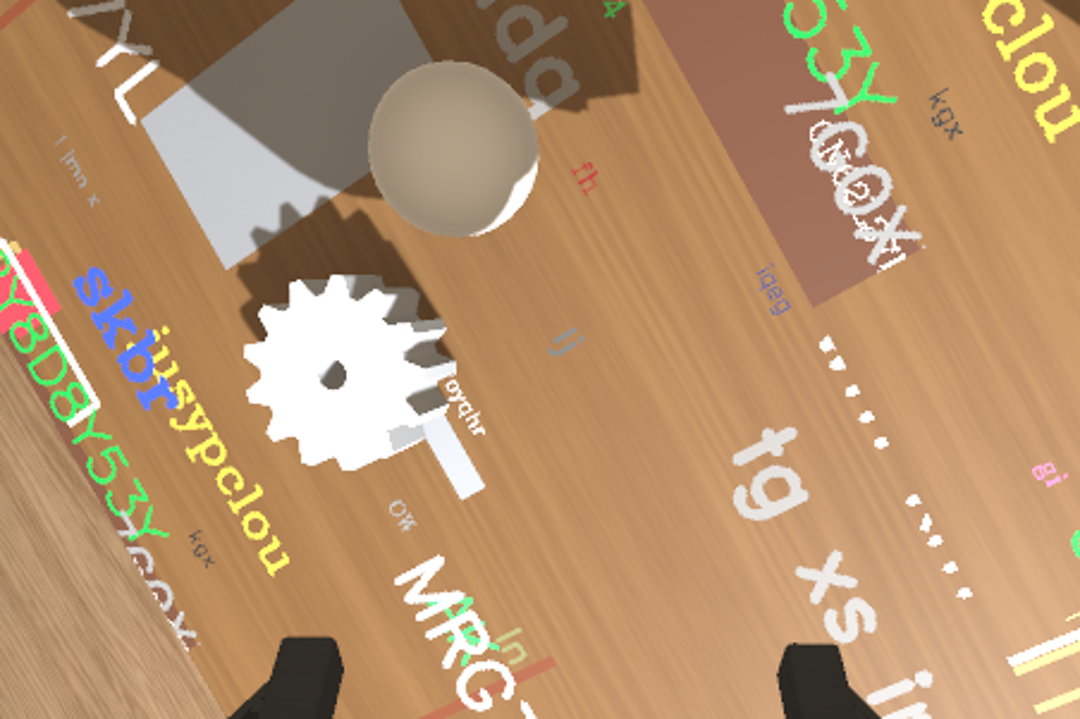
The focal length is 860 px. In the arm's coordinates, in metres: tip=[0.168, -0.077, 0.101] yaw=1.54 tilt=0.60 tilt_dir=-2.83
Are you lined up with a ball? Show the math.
Ball: at (452, 149)
Spot straight below the gripper: (658, 480)
Offset right in the image ≈ -0.046 m
Offset up in the image ≈ 0.085 m
Image right, in the arm's axes = (cos(yaw), sin(yaw)) = (cos(1.54), sin(1.54)) = (0.031, 1.000)
Image up, in the arm's axes = (-sin(yaw), cos(yaw)) = (-1.000, 0.031)
Move = offset right · image right + offset up · image up = -0.046 · (0.031, 1.000) + 0.085 · (-1.000, 0.031) = (-0.086, -0.043) m
New position = tip + move = (0.168, -0.077) + (-0.086, -0.043) = (0.082, -0.120) m
Length of the move = √((-0.086)² + (-0.043)²) = 0.096 m
Lined up (within 0.02 m)? 0.096 ≥ 0.02, so no
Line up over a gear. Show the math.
Gear: at (371, 364)
Spot straight below the gripper: (658, 480)
Offset right in the image ≈ -0.075 m
Offset up in the image ≈ 0.032 m
Image right, in the arm's axes = (cos(yaw), sin(yaw)) = (cos(1.54), sin(1.54)) = (0.031, 1.000)
Image up, in the arm's axes = (-sin(yaw), cos(yaw)) = (-1.000, 0.031)
Move = offset right · image right + offset up · image up = -0.075 · (0.031, 1.000) + 0.032 · (-1.000, 0.031) = (-0.034, -0.074) m
New position = tip + move = (0.168, -0.077) + (-0.034, -0.074) = (0.134, -0.151) m
Length of the move = √((-0.034)² + (-0.074)²) = 0.081 m
Lined up to begin with (within 0.02 m)? 0.081 ≥ 0.02, so no
